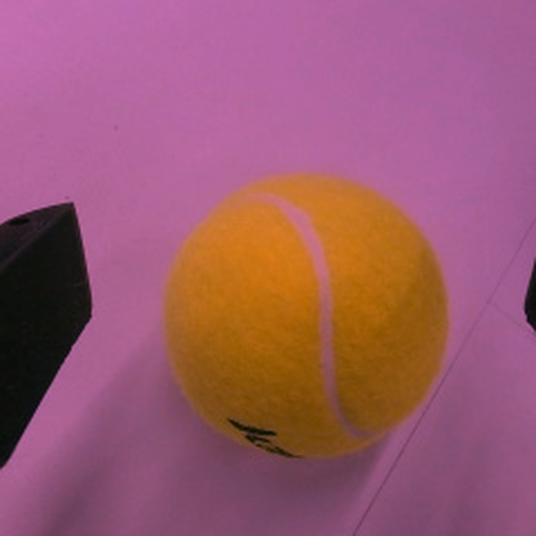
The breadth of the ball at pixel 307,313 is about 6 cm.
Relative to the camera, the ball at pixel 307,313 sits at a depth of 9 cm.
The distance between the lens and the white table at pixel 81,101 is 17 cm.
